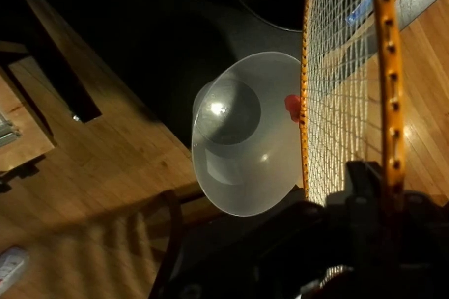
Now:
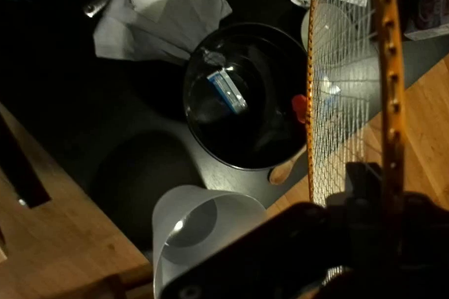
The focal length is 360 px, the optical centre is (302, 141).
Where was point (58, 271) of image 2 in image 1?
[118, 186]
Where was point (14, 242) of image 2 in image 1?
[74, 157]
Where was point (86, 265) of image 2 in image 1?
[142, 181]
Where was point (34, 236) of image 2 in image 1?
[91, 152]
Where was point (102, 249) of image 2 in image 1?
[155, 165]
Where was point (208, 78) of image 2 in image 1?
out of view
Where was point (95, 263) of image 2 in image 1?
[150, 179]
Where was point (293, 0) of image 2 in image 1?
out of view
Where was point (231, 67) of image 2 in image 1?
out of view
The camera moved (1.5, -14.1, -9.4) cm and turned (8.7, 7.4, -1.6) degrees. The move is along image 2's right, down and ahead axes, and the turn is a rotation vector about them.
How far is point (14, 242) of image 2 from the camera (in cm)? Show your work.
Same point in image 1: (74, 157)
Lens distortion: small
Without the rotation = (74, 157) rotated by (-8.7, -7.4, 1.6) degrees = (-4, 209)
Parallax in y = 209 - 242 = -33 px
Pixels from centre = 209 - 141 = 68 px
Depth = (focal length * move down - pixels from centre * move ahead) / parallax = (360 * (-14.1) - 68 * (-9.4)) / (-33) = (-5076 - (-639.2)) / (-33) = -4436.8 / (-33) = 134.4 cm
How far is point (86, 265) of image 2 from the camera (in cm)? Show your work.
Same point in image 1: (142, 181)
Lens distortion: small
Without the rotation = (142, 181) rotated by (-8.7, -7.4, 1.6) degrees = (75, 237)
Parallax in y = 237 - 265 = -28 px
Pixels from centre = 237 - 141 = 96 px
Depth = (focal length * move down - pixels from centre * move ahead) / parallax = (360 * (-14.1) - 96 * (-9.4)) / (-28) = (-5076 - (-902.4)) / (-28) = -4173.6 / (-28) = 149.1 cm
